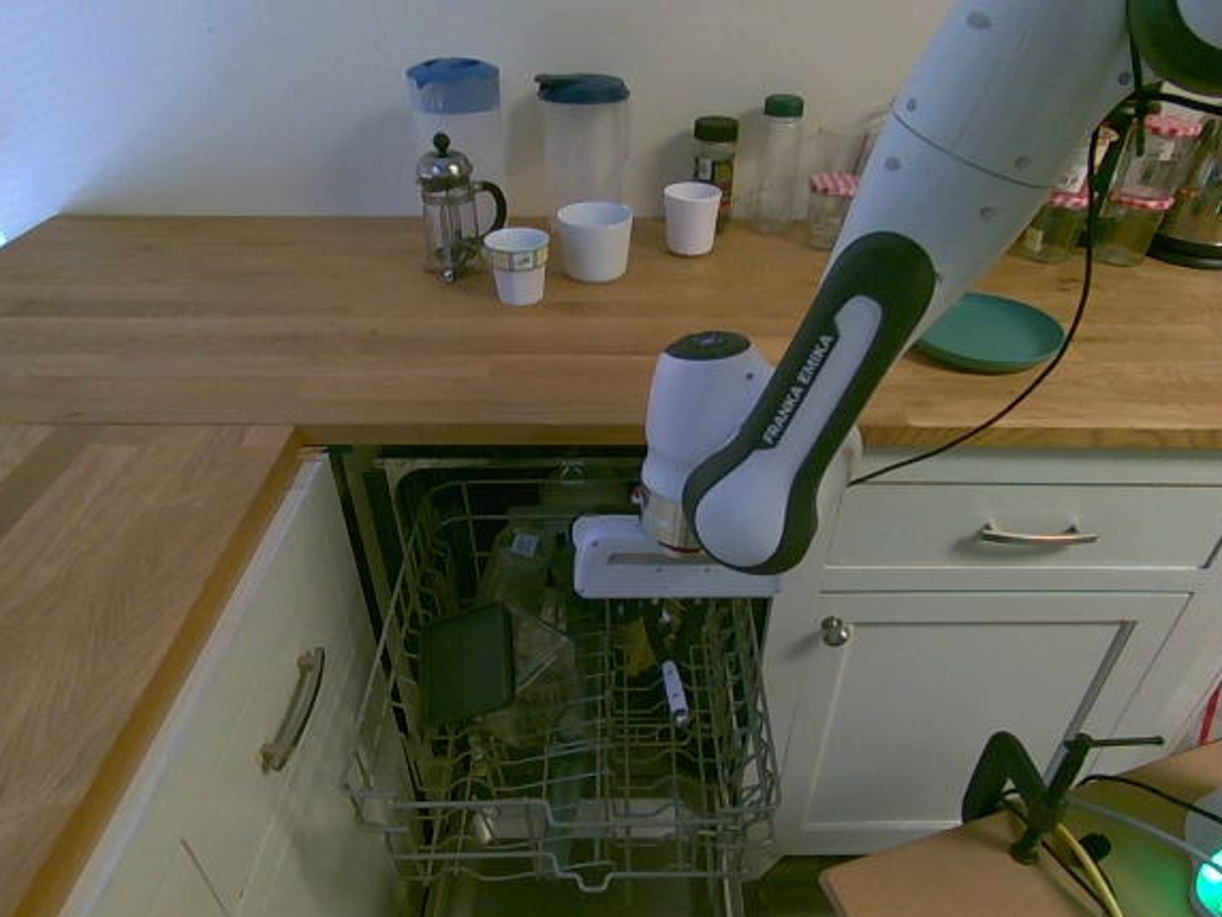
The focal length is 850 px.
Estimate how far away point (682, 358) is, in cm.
66.5
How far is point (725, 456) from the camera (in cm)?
59.8
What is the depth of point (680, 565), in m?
0.786
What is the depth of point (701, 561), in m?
0.787
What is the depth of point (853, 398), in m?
0.541
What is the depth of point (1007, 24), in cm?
45.8
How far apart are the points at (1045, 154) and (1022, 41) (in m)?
0.063
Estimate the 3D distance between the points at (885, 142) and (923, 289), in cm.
10.1
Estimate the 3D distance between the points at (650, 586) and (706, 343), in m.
0.238
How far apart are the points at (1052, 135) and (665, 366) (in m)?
0.299
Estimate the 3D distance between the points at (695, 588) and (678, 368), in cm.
23.0
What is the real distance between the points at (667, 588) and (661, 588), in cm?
0.6
